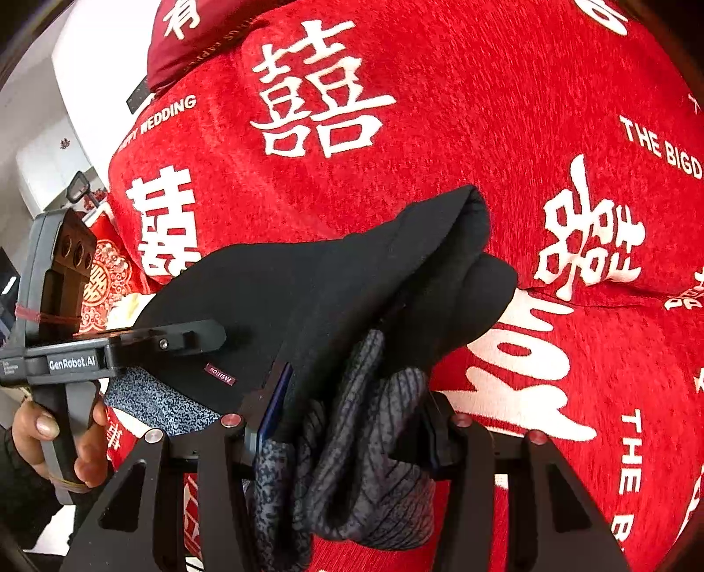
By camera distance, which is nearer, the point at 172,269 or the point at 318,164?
the point at 318,164

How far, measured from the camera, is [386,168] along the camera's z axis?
0.336 meters

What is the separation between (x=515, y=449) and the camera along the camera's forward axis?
0.064m

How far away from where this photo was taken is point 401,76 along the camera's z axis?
0.282 m

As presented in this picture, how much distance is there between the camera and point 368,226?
1.210 feet

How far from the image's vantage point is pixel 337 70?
1.030 ft

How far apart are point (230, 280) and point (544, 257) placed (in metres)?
0.371

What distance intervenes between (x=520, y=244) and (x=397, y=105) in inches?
9.73

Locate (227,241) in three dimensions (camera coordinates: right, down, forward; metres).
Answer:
(-0.255, -0.094, 0.512)

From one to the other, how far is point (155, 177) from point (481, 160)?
731mm

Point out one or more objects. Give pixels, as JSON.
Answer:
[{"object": "dark red pillow", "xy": [197, 39]}, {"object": "bunched pants", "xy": [343, 299]}]

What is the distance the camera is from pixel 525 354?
27.6cm

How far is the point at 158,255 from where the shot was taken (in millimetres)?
626

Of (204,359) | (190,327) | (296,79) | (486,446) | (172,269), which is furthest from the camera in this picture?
(172,269)

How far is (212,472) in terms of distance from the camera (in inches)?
2.04

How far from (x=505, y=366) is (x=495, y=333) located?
54 mm

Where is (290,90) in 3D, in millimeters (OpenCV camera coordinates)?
(-100, -332, 361)

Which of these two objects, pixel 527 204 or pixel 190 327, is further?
pixel 527 204
